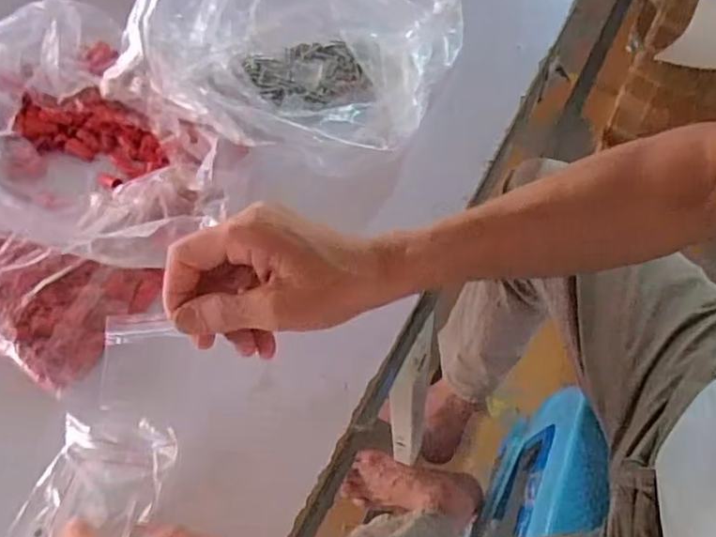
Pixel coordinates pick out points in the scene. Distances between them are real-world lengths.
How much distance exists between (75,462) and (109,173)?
0.244 metres

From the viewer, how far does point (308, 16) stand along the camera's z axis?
598mm

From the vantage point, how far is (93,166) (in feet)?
1.826

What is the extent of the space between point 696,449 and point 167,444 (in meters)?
0.356

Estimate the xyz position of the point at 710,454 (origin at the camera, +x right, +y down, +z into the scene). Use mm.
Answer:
(235, 124, 378)

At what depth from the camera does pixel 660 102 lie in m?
1.180

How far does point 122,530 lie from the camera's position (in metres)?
0.399

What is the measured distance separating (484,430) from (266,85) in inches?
32.27

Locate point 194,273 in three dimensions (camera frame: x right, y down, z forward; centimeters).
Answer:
(-9.1, 0.4, 36.2)

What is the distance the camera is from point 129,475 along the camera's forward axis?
0.407 meters

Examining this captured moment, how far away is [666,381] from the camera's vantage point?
1.761 ft

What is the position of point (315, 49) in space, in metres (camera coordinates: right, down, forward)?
(-0.037, -0.205, 0.595)

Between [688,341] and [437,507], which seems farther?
[437,507]

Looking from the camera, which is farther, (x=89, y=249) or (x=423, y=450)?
(x=423, y=450)

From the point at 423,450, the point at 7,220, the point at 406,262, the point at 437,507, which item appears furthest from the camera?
the point at 423,450

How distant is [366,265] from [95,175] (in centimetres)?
29.9

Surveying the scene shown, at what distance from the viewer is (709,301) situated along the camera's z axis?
0.571 metres

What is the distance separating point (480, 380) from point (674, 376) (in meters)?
0.377

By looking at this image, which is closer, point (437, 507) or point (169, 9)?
point (169, 9)

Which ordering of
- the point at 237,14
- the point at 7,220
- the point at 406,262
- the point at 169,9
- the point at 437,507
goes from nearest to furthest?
the point at 406,262, the point at 7,220, the point at 169,9, the point at 237,14, the point at 437,507

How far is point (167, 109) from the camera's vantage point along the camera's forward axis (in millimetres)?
506

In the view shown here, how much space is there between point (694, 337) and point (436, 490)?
471 millimetres

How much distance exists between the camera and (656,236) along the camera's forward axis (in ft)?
1.257
